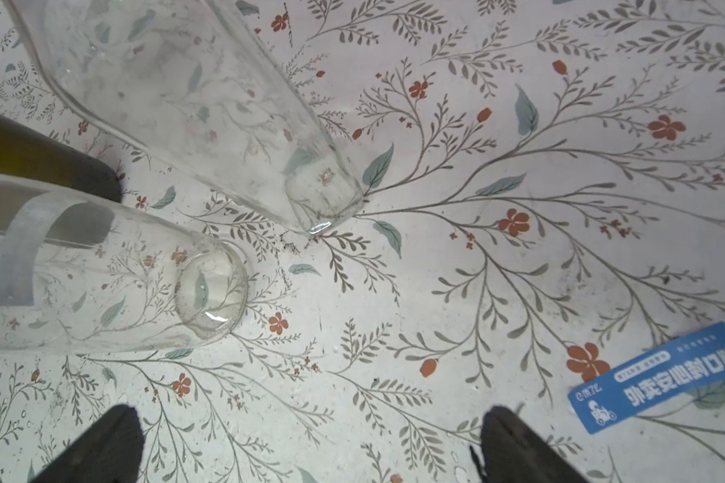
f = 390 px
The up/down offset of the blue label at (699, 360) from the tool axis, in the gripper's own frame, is 5.6 centimetres down.
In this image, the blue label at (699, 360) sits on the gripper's right.
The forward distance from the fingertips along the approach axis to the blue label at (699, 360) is 7.5 centimetres.
